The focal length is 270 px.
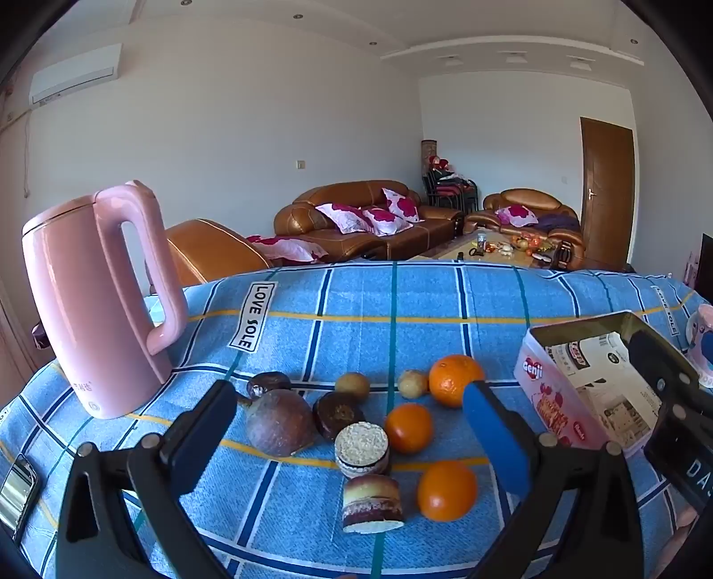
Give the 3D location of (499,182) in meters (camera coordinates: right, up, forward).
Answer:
(2.242, 1.817, 3.299)

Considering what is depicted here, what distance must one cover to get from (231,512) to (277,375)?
12.4cm

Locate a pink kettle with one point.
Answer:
(97, 303)

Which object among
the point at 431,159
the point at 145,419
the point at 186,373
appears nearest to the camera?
the point at 145,419

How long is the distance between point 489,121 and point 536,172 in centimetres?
102.9

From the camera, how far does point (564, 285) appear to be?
0.274 m

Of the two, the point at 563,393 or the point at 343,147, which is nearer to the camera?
the point at 563,393

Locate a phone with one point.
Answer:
[15, 495]

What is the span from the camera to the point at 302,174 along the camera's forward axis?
2.452 m

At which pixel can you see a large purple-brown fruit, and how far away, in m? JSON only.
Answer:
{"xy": [278, 421], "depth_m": 0.155}

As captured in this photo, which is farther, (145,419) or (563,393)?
(145,419)

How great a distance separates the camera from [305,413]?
0.556 feet

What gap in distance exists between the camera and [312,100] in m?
2.237

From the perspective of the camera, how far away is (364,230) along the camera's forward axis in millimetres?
2155

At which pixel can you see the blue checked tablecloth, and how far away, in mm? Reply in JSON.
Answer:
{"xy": [356, 303], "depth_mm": 298}

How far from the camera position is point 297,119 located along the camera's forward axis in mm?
2203

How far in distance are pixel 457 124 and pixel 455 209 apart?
1.606 metres

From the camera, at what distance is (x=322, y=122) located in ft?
7.934

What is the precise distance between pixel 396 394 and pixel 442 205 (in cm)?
381.0

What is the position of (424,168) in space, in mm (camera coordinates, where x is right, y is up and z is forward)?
(1190, 2144, 3779)

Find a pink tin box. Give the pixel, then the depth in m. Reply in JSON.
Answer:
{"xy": [548, 401], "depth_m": 0.162}

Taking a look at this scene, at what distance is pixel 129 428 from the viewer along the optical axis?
176 millimetres
